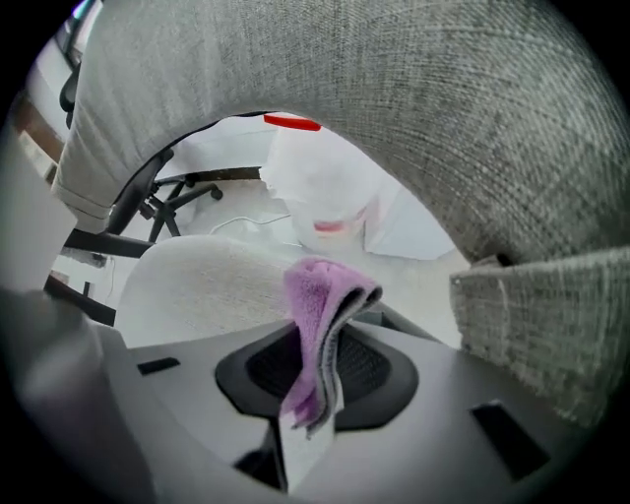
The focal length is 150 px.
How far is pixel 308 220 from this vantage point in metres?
0.403

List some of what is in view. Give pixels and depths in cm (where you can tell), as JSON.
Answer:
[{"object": "backrest", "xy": [443, 128]}, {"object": "seat", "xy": [202, 281], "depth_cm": 14.9}, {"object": "cloth", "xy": [320, 300], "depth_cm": 9.5}]

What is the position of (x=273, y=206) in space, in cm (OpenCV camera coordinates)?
(-23.4, -22.4, 74.4)

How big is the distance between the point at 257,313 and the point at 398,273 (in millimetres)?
551

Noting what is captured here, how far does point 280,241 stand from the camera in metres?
0.667

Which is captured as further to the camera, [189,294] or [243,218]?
[243,218]

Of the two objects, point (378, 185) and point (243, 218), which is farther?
point (243, 218)

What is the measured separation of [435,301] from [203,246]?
0.737 meters

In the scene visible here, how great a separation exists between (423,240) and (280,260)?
456mm

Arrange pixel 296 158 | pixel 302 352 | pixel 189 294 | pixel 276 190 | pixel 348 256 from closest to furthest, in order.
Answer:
pixel 302 352
pixel 189 294
pixel 296 158
pixel 276 190
pixel 348 256

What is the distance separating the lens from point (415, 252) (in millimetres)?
494

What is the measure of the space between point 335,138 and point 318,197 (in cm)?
12.0

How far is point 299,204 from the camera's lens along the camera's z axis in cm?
32.6

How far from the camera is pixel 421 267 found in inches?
21.15

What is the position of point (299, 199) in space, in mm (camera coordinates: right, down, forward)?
(-38, -104, 302)

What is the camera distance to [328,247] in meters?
0.541

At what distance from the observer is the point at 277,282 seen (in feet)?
0.484

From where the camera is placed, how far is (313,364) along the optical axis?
0.288 feet
